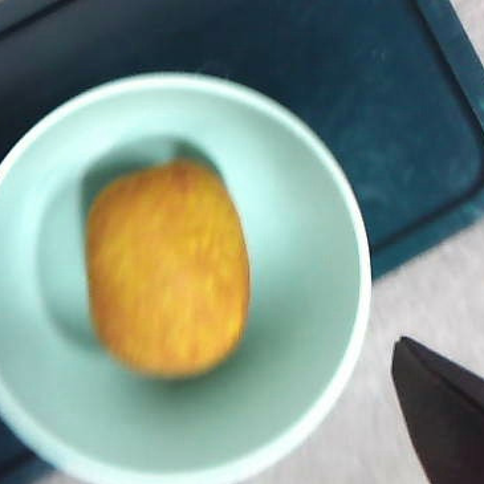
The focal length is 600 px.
(1) What's the z-distance of the dark tray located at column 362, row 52 from the camera, in centimeters?
Solution: Maybe 24 centimeters.
(2) How far do I shift left or right to line up with the mint-teal bowl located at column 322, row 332, in centimeters?
Solution: Just about 5 centimeters right.
(3) In the gripper's own frame, where vertically is the dark tray compared with the gripper's line of pointing, in centimeters?
Solution: Jog 5 centimeters up.
(4) How far should you strafe to line up with the dark tray, in centimeters?
Solution: From here, 7 centimeters right.
(5) Distance the end effector must still advance to draw even with the mint-teal bowl, in centimeters?
Solution: About 6 centimeters.
